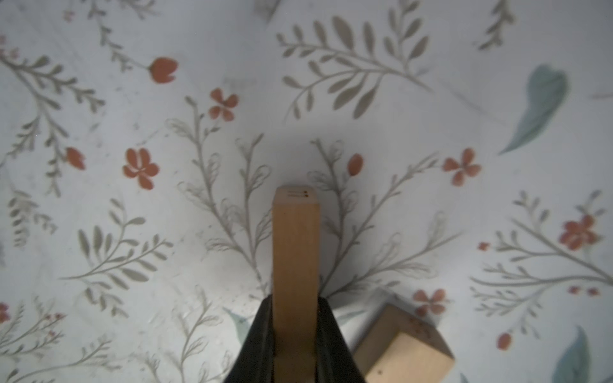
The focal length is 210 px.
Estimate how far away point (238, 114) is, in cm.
8.4
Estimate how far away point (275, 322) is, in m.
0.074
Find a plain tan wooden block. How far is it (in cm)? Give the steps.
Location: (297, 330)
Opposite edges: (272, 284), (318, 284)
Size in pixels = 318 - 272 = 46 px
True size ≈ 1.5 cm
Distance from the camera = focal length · true size / size in pixels = 210 · 1.5 / 46 = 6.8 cm
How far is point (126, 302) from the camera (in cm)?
11.0
